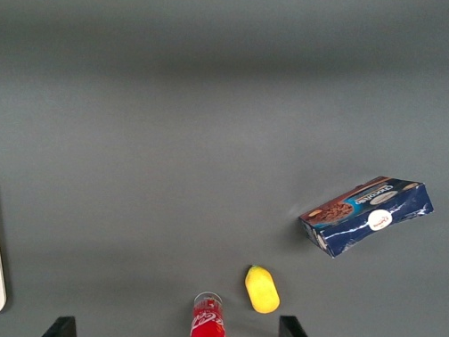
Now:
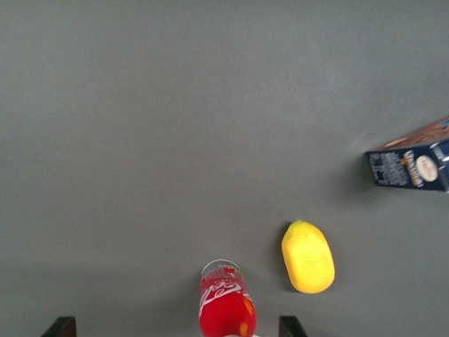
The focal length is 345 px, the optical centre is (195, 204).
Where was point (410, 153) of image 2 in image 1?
[314, 230]
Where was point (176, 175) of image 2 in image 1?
[173, 238]
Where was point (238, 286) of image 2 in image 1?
[214, 315]
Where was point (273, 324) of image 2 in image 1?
[244, 331]
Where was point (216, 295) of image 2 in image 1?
[199, 323]
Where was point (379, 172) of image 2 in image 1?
[306, 231]
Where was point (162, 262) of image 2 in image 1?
[167, 295]
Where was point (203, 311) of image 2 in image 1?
[192, 332]
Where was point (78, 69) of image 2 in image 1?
[103, 173]
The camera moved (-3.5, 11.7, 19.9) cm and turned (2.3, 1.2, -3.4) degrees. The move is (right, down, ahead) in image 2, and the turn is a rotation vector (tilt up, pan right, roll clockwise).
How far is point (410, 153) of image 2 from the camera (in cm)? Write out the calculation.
In image 1: (314, 230)
Lens distortion: small
With the camera's turn undone = (314, 230) rotated by (-2.3, -1.2, 3.4) degrees = (304, 251)
Shift in x = 304 − 410 = -106 px
Pixels from centre = 304 − 195 = 109 px
Depth = (focal length × move right − pixels from centre × move ahead) / shift = (345 × (-3.5) − 109 × 19.9) / (-106) = (-1207.5 − 2169.1) / (-106) = -3376.6 / (-106) = 31.9 cm
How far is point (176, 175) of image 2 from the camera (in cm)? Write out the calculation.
In image 1: (173, 238)
Lens distortion: small
With the camera's turn undone = (173, 238) rotated by (-2.3, -1.2, 3.4) degrees = (163, 251)
Shift in y = 251 − 175 = 76 px
Pixels from centre = 251 − 204 = 47 px
Depth = (focal length × move down − pixels from centre × move ahead) / shift = (345 × 11.7 − 47 × 19.9) / 76 = (4036.5 − 935.3) / 76 = 3101.2 / 76 = 40.8 cm
